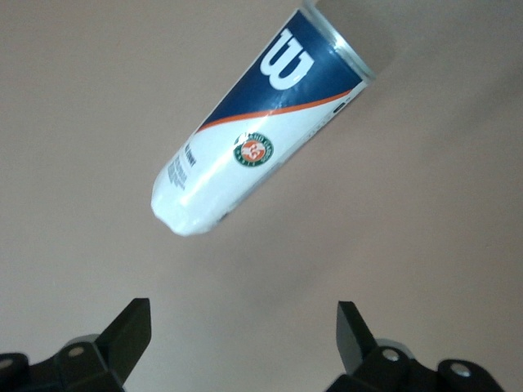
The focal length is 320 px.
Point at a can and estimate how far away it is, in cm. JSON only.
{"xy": [257, 126], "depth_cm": 22.6}
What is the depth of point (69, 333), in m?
0.520
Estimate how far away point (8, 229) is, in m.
0.449
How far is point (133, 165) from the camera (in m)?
0.352
